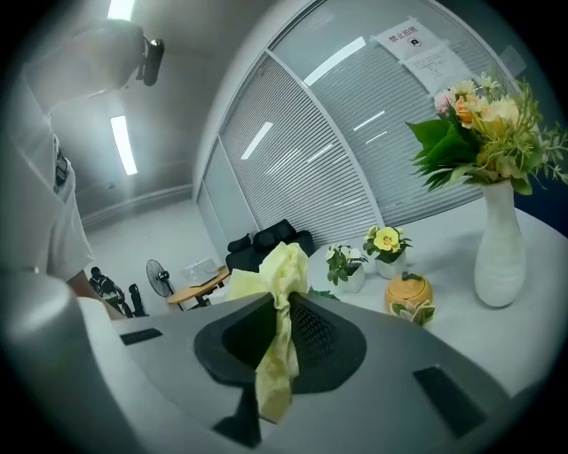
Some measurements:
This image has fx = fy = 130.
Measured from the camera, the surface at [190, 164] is 99.7 inches away.
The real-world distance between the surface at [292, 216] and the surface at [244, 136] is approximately 37.3 inches.
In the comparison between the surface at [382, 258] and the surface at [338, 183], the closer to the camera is the surface at [382, 258].
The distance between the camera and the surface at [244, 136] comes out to 46.1 inches.
